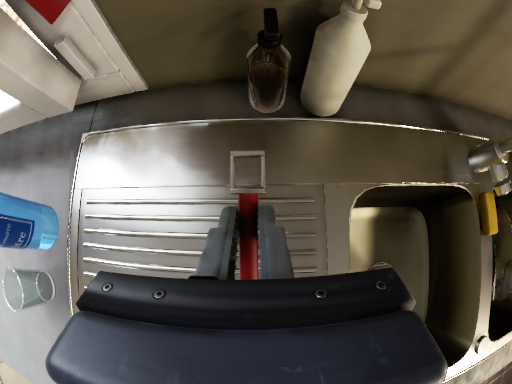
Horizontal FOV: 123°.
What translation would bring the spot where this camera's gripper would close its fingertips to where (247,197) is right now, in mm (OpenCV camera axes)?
(0, -15, -7)

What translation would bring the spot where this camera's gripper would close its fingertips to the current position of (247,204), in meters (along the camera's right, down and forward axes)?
(0.000, -0.010, -0.008)

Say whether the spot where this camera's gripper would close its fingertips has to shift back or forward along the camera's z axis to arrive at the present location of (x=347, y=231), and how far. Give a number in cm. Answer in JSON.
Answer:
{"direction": "forward", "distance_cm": 14.3}

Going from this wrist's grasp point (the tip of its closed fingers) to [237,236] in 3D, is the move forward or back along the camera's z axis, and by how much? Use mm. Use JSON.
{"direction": "back", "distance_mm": 20}

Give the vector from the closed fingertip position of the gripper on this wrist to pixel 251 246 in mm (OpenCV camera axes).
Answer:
(2, 17, -9)

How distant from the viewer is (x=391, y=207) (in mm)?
472

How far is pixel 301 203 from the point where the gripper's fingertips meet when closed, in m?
0.169

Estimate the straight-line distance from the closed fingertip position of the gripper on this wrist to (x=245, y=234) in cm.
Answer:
1.3

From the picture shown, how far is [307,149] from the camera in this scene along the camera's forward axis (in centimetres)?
33.2

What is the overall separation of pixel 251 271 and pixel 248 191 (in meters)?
0.054

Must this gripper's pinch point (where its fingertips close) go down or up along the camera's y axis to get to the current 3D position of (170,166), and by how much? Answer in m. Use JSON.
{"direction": "up", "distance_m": 0.055}

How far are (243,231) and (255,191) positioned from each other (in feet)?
0.091

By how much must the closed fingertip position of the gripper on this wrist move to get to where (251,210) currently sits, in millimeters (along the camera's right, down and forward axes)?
(2, -6, -7)

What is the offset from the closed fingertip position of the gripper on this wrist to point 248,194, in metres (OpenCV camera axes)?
(0.000, -0.017, -0.007)

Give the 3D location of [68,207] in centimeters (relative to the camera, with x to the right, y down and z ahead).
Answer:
(-32.1, 2.7, 32.0)

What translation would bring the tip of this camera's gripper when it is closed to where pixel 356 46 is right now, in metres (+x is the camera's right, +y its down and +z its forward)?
(0.111, -0.171, 0.040)

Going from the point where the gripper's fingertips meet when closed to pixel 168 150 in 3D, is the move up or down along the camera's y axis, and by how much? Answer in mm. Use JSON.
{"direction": "up", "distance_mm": 80}

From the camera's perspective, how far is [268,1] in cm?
21.1

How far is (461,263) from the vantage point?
1.104 ft
